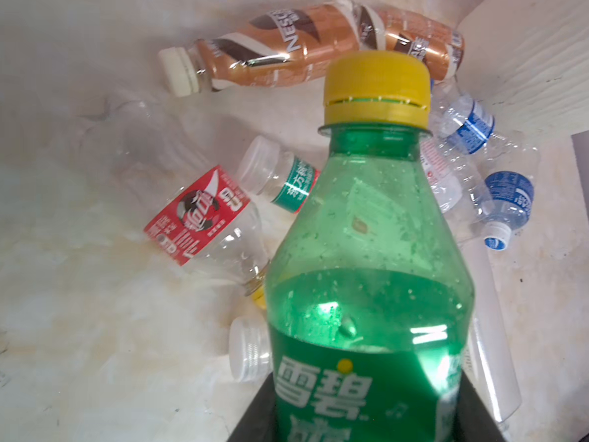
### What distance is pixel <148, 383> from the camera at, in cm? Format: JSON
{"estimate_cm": 25.0}

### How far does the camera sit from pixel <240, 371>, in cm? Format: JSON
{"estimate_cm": 23.3}

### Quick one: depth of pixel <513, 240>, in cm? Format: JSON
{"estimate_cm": 44.5}

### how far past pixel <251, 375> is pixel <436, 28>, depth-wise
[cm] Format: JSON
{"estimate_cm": 10.8}

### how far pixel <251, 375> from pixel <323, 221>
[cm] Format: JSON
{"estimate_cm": 18.6}

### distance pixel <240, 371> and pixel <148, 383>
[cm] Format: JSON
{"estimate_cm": 6.4}

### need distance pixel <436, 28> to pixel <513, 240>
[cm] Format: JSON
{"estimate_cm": 30.3}

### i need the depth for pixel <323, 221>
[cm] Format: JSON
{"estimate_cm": 7.8}

